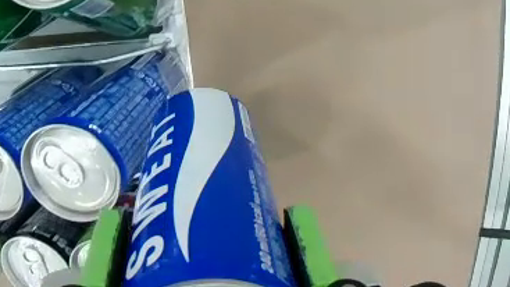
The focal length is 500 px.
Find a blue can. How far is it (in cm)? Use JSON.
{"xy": [204, 241], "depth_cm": 11.7}
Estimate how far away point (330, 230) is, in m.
0.377
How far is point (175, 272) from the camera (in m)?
0.108
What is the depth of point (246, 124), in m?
0.192
